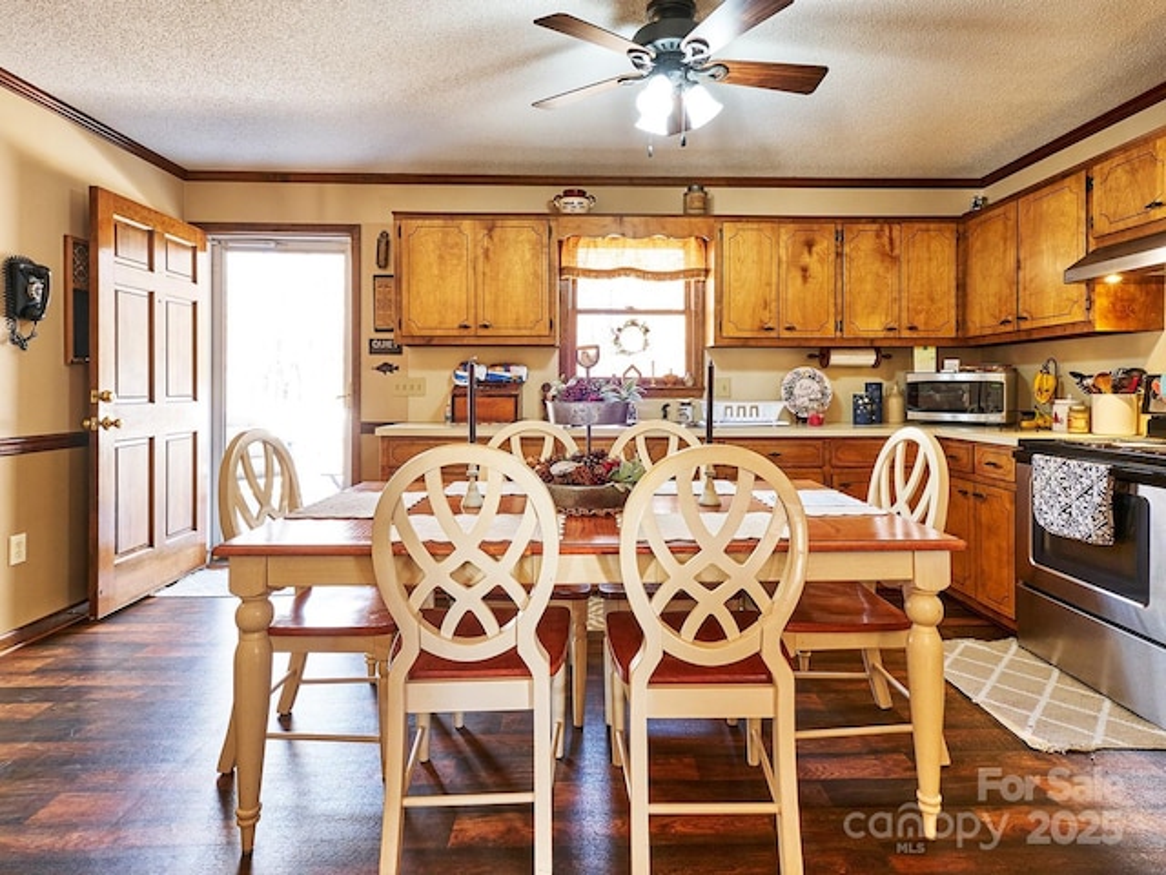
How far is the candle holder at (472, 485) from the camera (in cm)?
203.1
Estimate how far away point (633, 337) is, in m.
4.71
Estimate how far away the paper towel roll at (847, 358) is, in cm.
462.1
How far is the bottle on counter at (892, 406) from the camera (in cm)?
463.7
